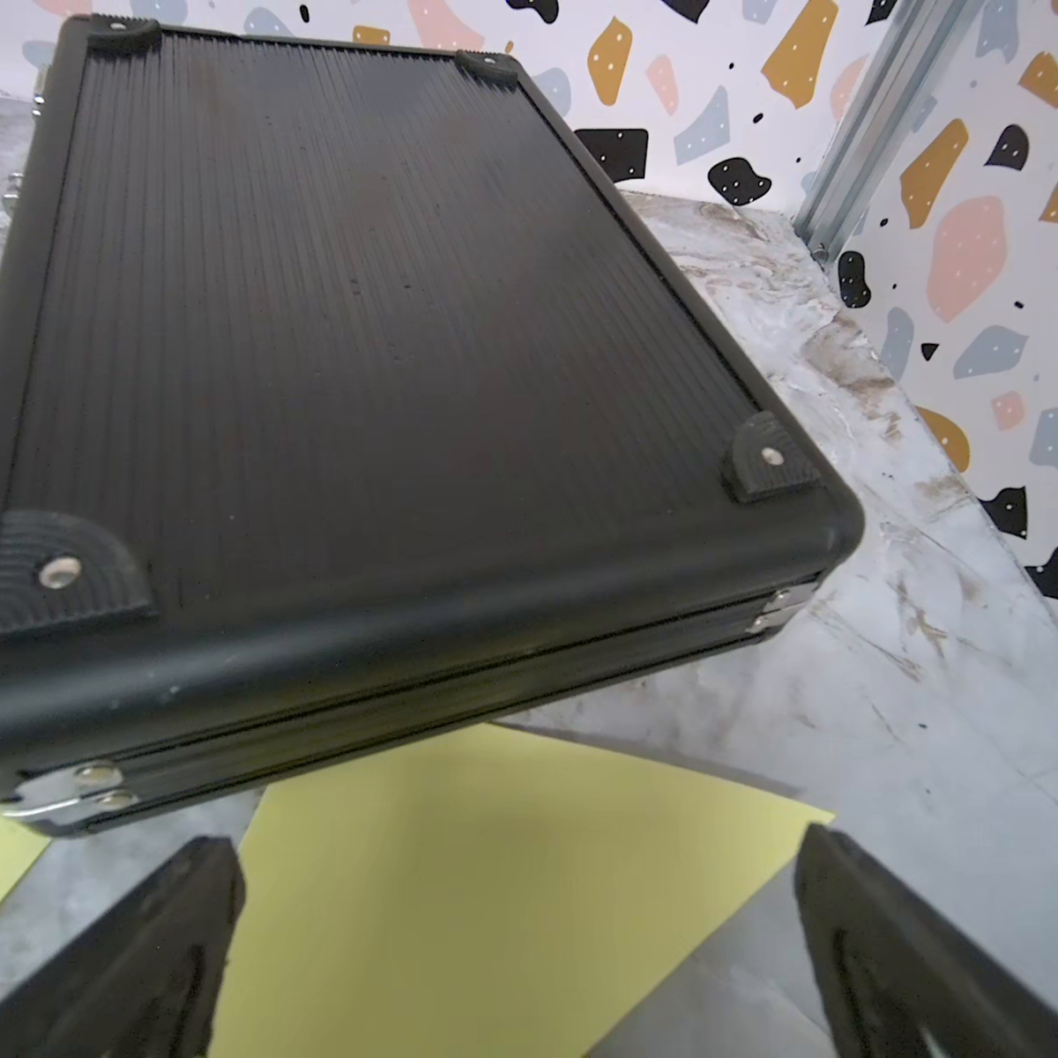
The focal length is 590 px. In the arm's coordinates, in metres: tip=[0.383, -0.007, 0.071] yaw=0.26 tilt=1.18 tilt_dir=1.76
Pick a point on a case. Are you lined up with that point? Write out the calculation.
Case: pixel (383, 468)
Spot straight below the gripper: (486, 924)
Gap right in the image ≈ -0.034 m
Gap up in the image ≈ 0.071 m
Image right, in the arm's axes = (cos(yaw), sin(yaw)) = (cos(0.26), sin(0.26)) = (0.966, 0.257)
Image up, in the arm's axes = (-sin(yaw), cos(yaw)) = (-0.257, 0.966)
Move = gap right × image right + gap up × image up = -0.034 × (0.966, 0.257) + 0.071 × (-0.257, 0.966) = (-0.051, 0.060) m
Goal = tip + move = (0.383, -0.007) + (-0.051, 0.060) = (0.332, 0.053) m
Distance to move = √((-0.051)² + 0.060²) = 0.079 m
Lined up (within 0.02 m)? 0.079 ≥ 0.02, so no
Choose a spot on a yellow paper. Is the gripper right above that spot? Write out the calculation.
Yellow paper: pixel (489, 879)
Spot straight below the gripper: (486, 924)
Gap right in the image ≈ 0.000 m
Gap up in the image ≈ 0.009 m
Image right, in the arm's axes = (cos(yaw), sin(yaw)) = (cos(0.26), sin(0.26)) = (0.966, 0.257)
Image up, in the arm's axes = (-sin(yaw), cos(yaw)) = (-0.257, 0.966)
Move = gap right × image right + gap up × image up = 0.000 × (0.966, 0.257) + 0.009 × (-0.257, 0.966) = (-0.002, 0.009) m
Goal = tip + move = (0.383, -0.007) + (-0.002, 0.009) = (0.381, 0.002) m
Distance to move = √((-0.002)² + 0.009²) = 0.009 m
Lined up (within 0.02 m)? 0.009 < 0.02, so yes
